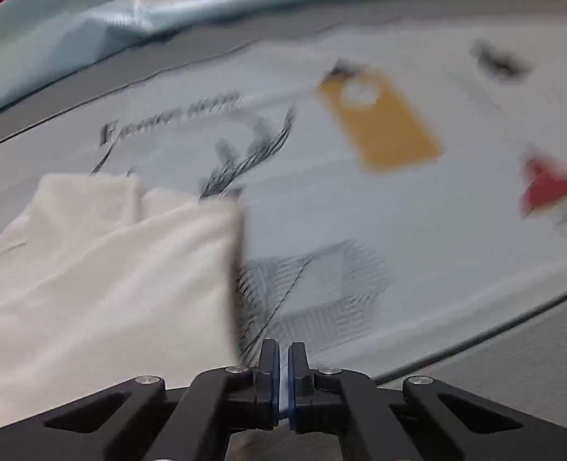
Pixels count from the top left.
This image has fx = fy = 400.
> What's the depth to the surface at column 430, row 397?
about 8.0 cm
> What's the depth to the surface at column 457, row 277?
about 21.9 cm
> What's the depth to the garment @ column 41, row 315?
about 22.8 cm
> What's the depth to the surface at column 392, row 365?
about 19.4 cm
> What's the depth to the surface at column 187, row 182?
about 28.4 cm
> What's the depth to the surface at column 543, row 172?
about 26.1 cm
